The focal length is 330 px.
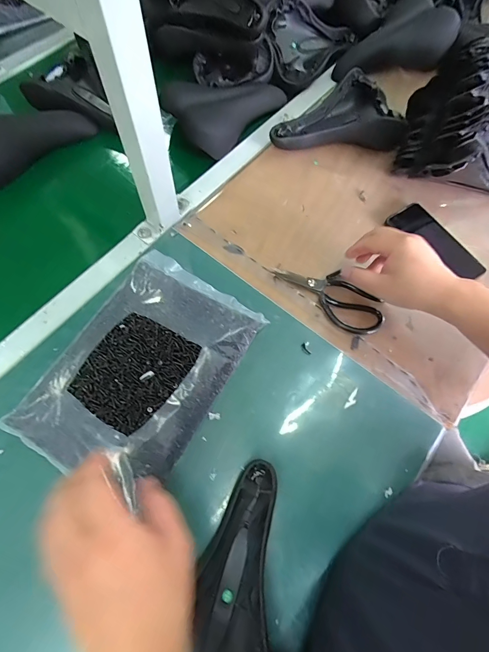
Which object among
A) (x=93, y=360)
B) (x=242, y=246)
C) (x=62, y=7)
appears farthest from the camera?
(x=242, y=246)

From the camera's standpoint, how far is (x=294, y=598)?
1.223ft

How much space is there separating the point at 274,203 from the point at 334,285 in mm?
184

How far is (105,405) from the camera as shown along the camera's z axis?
1.333 ft

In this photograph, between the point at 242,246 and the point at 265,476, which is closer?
the point at 265,476

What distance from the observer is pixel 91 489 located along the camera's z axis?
24.9 centimetres

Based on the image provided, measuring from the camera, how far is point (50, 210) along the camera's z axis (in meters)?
0.86

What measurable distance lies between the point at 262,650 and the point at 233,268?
445mm

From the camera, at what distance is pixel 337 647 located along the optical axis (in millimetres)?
256

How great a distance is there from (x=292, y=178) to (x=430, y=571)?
0.57 metres

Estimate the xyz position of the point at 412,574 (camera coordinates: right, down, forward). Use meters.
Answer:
(0.118, 0.175, 0.244)

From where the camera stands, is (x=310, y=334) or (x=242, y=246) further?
(x=242, y=246)

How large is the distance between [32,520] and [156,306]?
29.1cm

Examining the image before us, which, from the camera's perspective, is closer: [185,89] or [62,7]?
[62,7]

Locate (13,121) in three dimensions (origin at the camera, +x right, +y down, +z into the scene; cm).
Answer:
(-39.7, -35.1, 55.5)

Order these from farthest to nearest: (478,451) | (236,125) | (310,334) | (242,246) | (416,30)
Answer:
1. (478,451)
2. (416,30)
3. (236,125)
4. (242,246)
5. (310,334)

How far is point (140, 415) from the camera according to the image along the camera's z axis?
406 millimetres

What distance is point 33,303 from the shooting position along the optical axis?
90.0 cm

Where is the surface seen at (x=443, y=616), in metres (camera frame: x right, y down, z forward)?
(0.112, 0.164, 0.196)

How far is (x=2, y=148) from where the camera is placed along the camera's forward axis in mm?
540

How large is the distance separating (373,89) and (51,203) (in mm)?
794

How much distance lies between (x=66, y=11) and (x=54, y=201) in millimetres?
650

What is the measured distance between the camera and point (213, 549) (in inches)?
13.90
